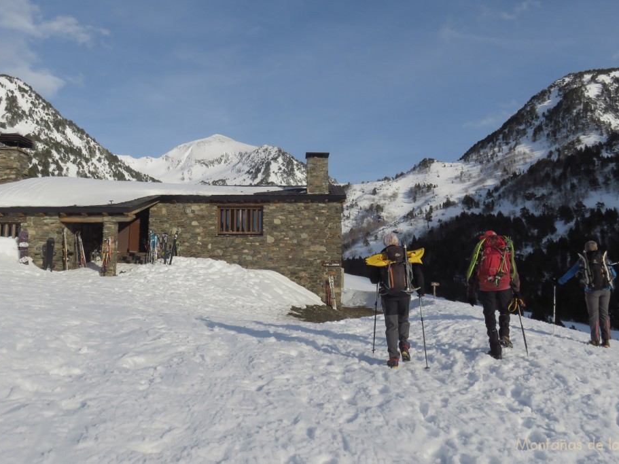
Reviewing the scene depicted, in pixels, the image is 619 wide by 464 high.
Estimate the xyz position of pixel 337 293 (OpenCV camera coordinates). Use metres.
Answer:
(1.22, 2.67, 17.35)

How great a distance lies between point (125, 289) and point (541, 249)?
142 feet

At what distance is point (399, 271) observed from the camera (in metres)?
5.69

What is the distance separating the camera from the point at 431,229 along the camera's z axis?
69.3m

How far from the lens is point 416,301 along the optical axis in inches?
766

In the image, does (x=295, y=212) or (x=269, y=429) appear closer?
(x=269, y=429)

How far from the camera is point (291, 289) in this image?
1589 centimetres

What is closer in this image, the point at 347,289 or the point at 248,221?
the point at 248,221

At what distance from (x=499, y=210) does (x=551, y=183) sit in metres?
9.18

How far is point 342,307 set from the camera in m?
18.7

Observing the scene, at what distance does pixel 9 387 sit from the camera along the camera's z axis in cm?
470

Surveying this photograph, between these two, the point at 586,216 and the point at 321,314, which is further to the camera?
the point at 586,216

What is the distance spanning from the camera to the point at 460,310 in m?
10.8

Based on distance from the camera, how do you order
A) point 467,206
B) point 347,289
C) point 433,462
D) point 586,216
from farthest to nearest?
point 467,206 → point 586,216 → point 347,289 → point 433,462

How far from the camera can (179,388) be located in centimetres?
502

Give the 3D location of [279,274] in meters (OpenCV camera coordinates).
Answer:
(-1.29, 1.82, 17.23)

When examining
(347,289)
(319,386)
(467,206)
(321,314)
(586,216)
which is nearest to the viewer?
(319,386)

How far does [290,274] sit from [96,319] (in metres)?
9.98

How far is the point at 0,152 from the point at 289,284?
1792 centimetres

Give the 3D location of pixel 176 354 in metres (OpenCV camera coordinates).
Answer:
(-2.07, 1.90, 6.23)

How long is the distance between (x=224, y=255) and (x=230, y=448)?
554 inches

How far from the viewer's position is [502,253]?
5846 mm

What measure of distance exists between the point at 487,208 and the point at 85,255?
2607 inches
